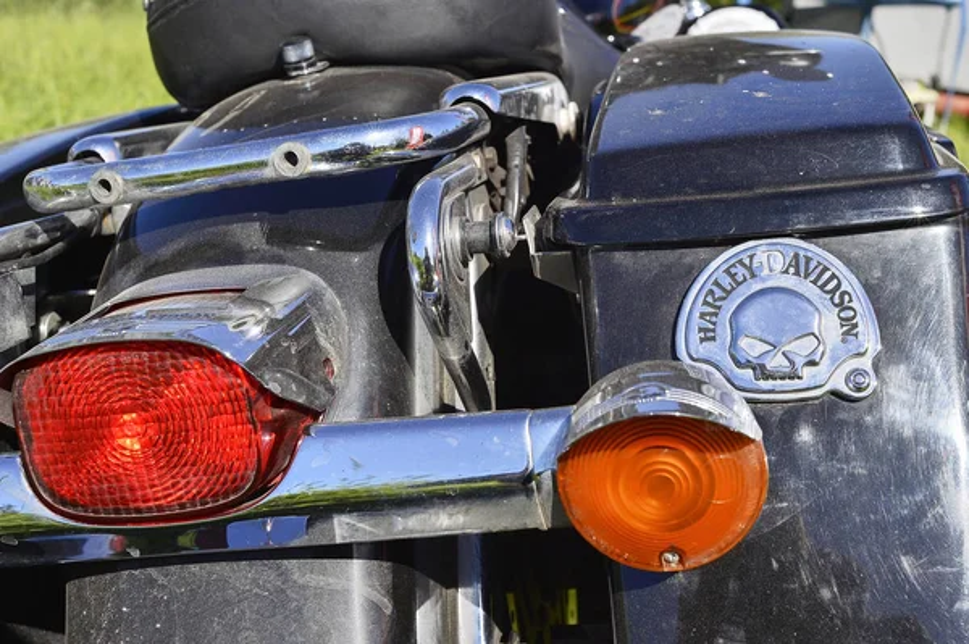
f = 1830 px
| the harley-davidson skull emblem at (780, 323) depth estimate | 79 cm. |
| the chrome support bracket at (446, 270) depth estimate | 83 cm. |
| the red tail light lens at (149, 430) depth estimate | 78 cm. |
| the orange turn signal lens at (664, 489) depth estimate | 75 cm. |
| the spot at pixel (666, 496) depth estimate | 75 cm. |
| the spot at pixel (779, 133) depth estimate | 83 cm. |
